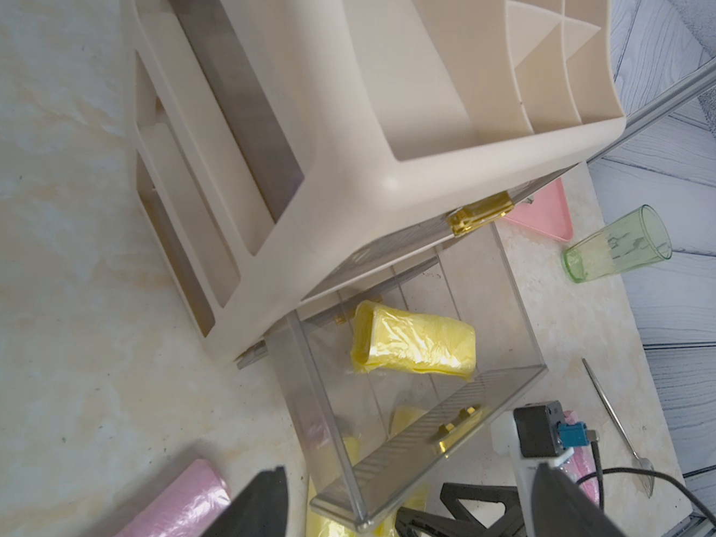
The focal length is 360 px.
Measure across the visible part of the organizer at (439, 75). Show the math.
Real size ≈ 27.8 cm
Opposite edges: (135, 148), (622, 129)
Apparent size = √((622 - 135)² + (148 - 129)²) = 487 px
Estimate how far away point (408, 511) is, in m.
0.277
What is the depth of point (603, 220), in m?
0.772
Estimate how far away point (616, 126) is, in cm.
19.7
